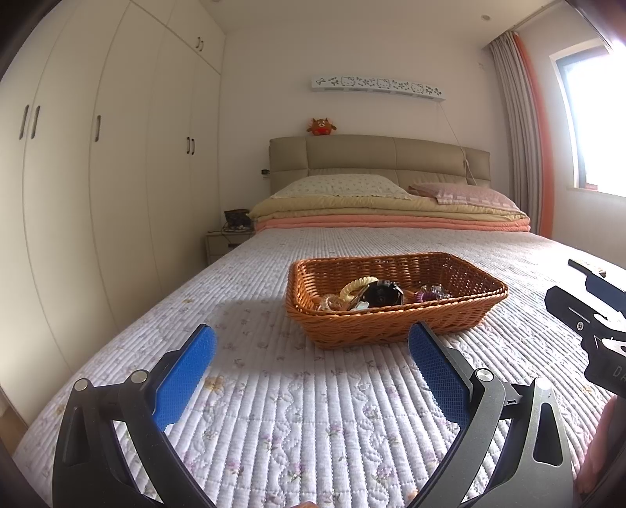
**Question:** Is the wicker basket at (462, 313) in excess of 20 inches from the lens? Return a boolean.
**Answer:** false

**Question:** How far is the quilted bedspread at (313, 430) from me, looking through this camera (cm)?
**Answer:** approx. 15.3 centimeters

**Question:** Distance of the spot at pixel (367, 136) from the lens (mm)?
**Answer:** approx. 1636 millimeters

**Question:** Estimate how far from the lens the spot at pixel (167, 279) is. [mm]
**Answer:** approx. 1247 millimeters

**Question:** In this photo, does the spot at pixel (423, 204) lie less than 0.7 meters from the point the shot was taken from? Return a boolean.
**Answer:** false

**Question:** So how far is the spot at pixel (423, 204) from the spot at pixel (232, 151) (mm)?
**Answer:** approx. 1575 millimeters

